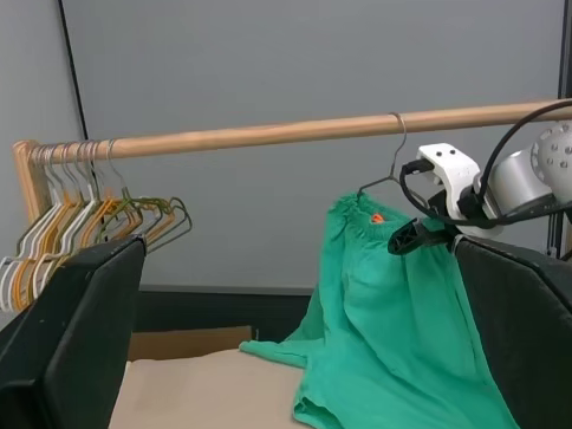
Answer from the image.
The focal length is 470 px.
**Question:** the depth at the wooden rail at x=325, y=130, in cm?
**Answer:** Around 60.4 cm

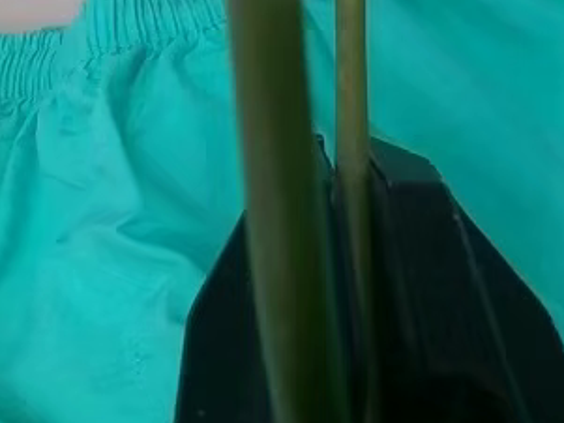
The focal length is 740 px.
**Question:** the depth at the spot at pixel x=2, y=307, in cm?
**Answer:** Around 23.1 cm

